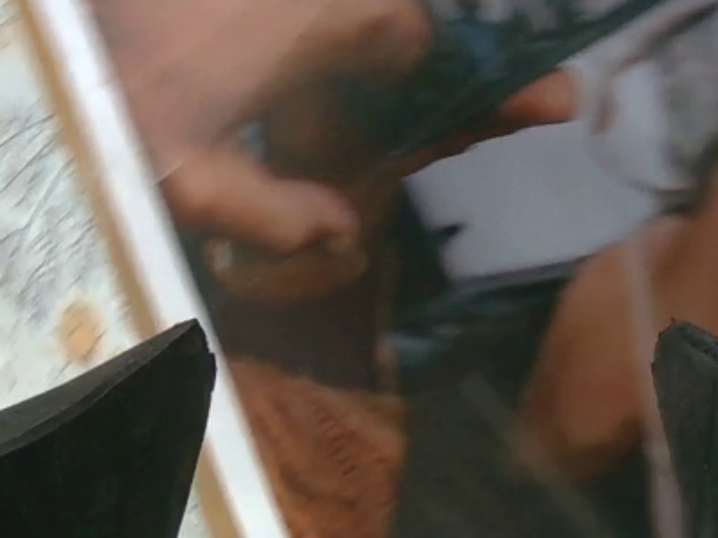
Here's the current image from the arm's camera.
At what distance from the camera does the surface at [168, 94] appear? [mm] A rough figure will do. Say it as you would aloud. Two hundred forty-five millimetres
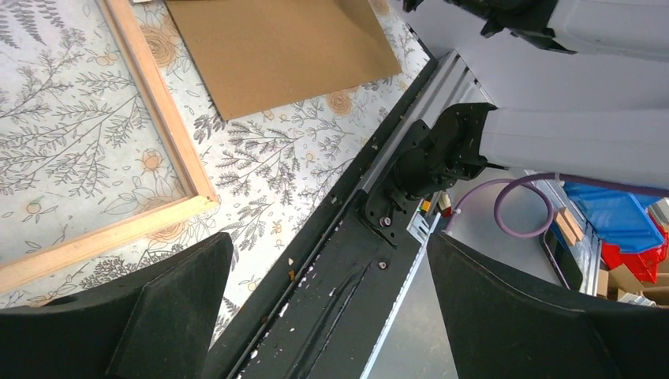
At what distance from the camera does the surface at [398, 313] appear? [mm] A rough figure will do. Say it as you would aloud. Four hundred seventeen millimetres
